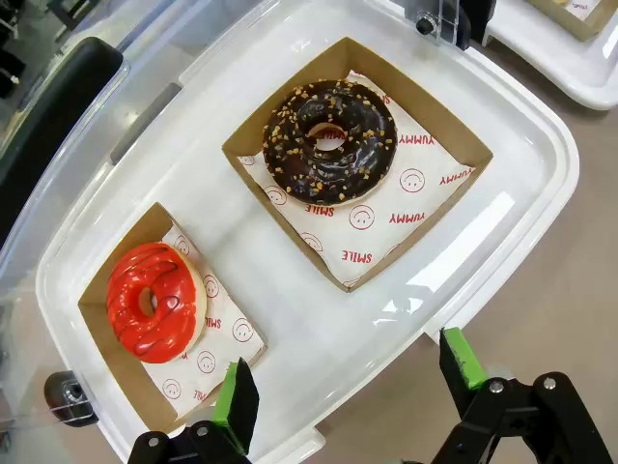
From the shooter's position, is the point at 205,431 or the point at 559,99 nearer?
the point at 205,431

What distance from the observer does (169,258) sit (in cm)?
23.6

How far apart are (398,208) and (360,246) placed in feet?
0.12

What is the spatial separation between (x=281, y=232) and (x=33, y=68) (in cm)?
200.5

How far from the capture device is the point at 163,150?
27.5 centimetres

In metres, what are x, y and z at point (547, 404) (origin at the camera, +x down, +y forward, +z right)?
(0.050, 0.080, 0.075)

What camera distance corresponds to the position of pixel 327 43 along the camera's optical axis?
0.890ft

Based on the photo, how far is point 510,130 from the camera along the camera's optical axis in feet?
0.76

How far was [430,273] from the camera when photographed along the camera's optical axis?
0.742 feet

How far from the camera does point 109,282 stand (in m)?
0.25

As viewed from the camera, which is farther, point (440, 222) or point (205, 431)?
point (440, 222)

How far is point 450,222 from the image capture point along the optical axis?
230mm

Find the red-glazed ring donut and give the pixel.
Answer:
[154, 303]

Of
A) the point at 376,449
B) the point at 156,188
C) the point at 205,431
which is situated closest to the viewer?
the point at 205,431

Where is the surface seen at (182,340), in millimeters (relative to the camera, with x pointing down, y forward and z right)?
(70, 225, -82)

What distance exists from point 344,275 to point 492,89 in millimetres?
179

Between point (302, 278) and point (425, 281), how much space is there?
0.274 ft

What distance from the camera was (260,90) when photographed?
0.894ft
